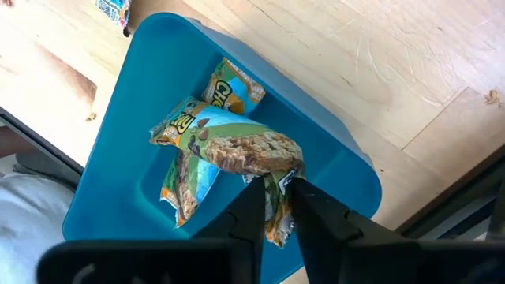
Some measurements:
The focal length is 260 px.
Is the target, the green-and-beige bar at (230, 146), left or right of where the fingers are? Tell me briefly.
To line up with the green-and-beige bar at (230, 146), the gripper must shift left.
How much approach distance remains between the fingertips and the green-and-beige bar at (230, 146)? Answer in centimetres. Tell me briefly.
The gripper's remaining advance to be level with the green-and-beige bar at (230, 146) is 1.0 centimetres.
